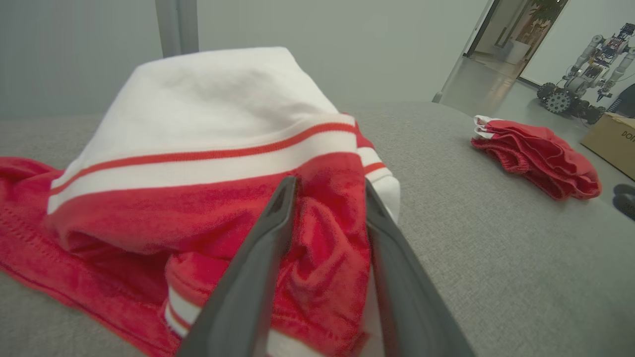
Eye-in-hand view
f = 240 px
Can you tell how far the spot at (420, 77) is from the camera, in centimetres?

Roughly 91.2 cm.

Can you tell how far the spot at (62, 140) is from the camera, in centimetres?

Roughly 18.9 cm.

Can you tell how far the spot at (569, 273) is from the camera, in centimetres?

Roughly 21.1 cm.

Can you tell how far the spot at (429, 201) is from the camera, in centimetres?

Roughly 23.2 cm.

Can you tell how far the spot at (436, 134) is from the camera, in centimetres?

Roughly 37.3 cm.

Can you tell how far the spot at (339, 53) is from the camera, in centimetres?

Roughly 68.0 cm.

